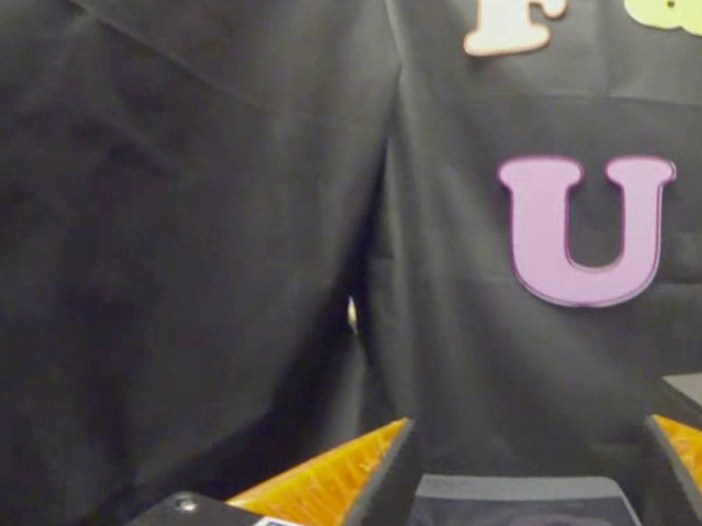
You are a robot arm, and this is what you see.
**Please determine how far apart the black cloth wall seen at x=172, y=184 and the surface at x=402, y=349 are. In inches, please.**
18.1 inches

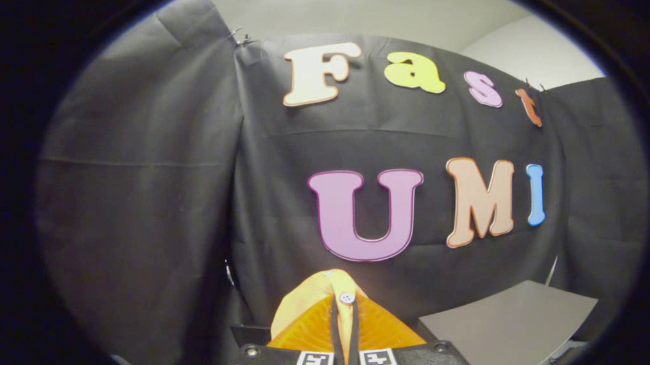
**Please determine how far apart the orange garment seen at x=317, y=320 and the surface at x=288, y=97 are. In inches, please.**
25.2 inches

